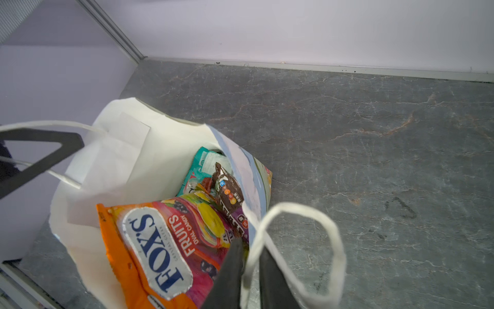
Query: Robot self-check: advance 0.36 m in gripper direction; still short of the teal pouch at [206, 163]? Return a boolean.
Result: false
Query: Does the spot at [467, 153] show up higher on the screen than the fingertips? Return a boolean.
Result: true
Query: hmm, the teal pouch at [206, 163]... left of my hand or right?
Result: left
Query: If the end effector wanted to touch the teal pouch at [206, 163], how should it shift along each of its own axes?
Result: 0.066 m to the left, 0.047 m down and 0.165 m forward
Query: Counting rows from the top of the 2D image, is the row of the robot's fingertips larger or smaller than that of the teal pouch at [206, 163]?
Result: larger
